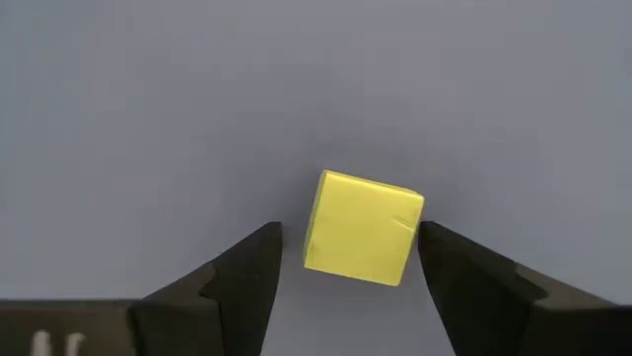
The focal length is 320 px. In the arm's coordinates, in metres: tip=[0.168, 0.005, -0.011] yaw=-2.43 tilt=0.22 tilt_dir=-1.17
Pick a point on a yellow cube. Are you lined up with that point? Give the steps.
Yellow cube: at (360, 227)
Going straight down, the gripper lands at: (348, 234)
Error right in the image ≈ 0.001 m
Error up in the image ≈ 0.009 m
Image right, in the arm's axes = (cos(yaw), sin(yaw)) = (cos(-2.43), sin(-2.43)) = (-0.757, -0.653)
Image up, in the arm's axes = (-sin(yaw), cos(yaw)) = (0.653, -0.757)
Move = error right · image right + error up · image up = 0.001 · (-0.757, -0.653) + 0.009 · (0.653, -0.757) = (0.005, -0.007) m
Target = tip + move = (0.168, 0.005) + (0.005, -0.007) = (0.173, -0.002) m
Distance to move = √(0.005² + (-0.007)²) = 0.009 m
Lined up (within 0.02 m)? 0.009 < 0.02, so yes
